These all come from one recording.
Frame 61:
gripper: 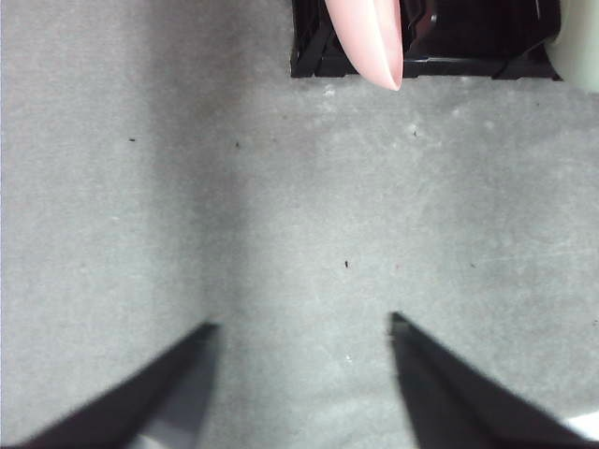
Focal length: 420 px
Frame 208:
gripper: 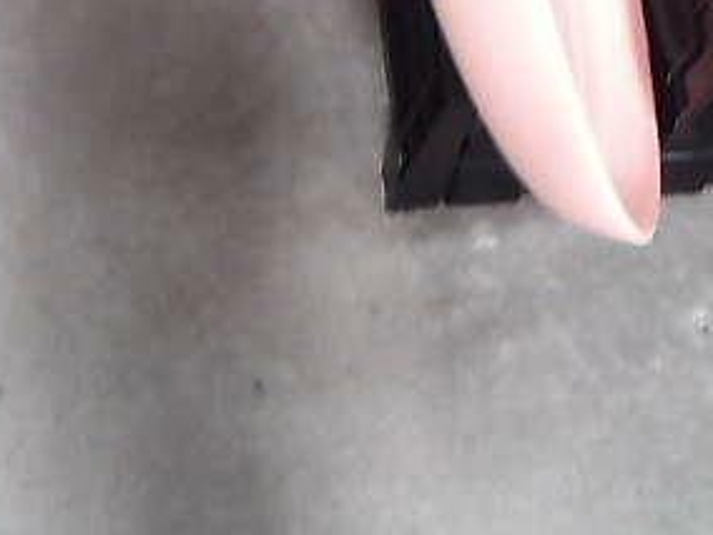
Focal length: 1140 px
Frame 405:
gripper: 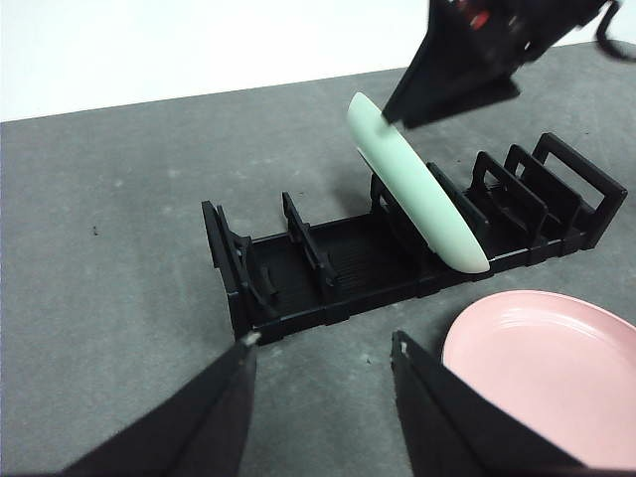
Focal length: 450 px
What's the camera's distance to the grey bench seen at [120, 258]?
Approx. 46.4 centimetres.

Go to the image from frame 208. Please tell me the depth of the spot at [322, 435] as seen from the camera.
Approx. 33.7 centimetres.

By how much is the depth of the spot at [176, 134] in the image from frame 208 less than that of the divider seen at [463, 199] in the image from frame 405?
8.1 centimetres.

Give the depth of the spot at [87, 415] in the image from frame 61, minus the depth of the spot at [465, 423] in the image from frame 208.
-26.9 centimetres.

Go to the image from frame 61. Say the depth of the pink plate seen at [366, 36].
Approx. 21.2 centimetres.

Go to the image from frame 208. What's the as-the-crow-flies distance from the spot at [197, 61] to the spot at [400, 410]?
Approx. 12.4 centimetres.

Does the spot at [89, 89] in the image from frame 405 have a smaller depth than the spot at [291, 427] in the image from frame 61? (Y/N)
N.

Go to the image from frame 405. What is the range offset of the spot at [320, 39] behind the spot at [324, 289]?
Approx. 33.7 centimetres.

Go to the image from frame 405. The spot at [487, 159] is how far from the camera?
Approx. 50.2 centimetres.

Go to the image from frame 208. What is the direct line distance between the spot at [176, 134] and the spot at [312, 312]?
Approx. 6.8 centimetres.

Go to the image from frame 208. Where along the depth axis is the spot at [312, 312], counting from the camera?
Approx. 34.7 centimetres.

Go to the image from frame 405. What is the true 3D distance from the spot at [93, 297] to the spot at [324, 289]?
Approx. 22.0 centimetres.

